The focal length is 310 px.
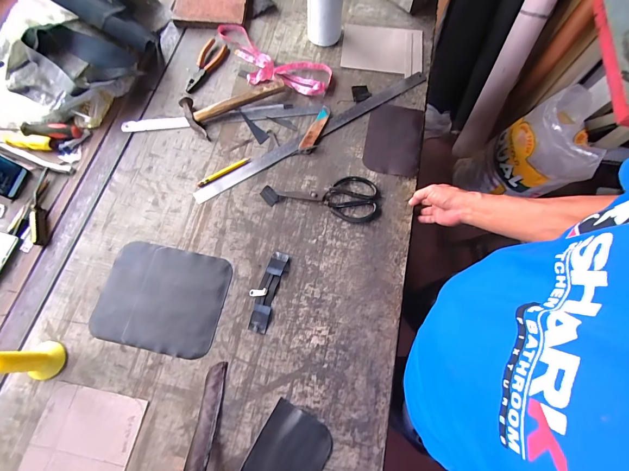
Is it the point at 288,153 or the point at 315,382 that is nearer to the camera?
the point at 315,382

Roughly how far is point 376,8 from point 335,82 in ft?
0.998

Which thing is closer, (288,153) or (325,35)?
(288,153)

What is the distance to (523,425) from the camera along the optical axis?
22.2 cm

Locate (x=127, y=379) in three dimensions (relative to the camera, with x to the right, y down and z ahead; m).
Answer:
(-0.328, 0.252, 0.546)

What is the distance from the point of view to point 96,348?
56.2cm

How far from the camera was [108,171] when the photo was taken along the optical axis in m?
0.685

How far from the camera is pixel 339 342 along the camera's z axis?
1.879 ft

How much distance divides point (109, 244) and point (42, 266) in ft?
0.411

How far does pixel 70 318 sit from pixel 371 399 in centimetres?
57.1

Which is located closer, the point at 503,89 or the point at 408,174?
the point at 408,174

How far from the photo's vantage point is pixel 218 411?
53.1 cm

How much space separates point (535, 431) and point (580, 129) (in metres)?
1.426

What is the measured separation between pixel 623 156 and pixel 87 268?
2123 millimetres

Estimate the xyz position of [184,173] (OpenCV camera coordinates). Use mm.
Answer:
(-289, -138, 691)

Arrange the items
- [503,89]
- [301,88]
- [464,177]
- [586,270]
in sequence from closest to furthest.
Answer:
[586,270], [301,88], [464,177], [503,89]

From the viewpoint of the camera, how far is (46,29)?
0.677 m

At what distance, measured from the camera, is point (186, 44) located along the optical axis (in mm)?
834

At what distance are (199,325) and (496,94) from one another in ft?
5.767

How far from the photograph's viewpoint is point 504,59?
55.95 inches

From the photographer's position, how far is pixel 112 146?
2.320 feet

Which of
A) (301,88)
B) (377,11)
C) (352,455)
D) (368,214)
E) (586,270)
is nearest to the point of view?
(586,270)

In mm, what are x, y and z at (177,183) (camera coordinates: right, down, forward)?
(-300, -115, 681)
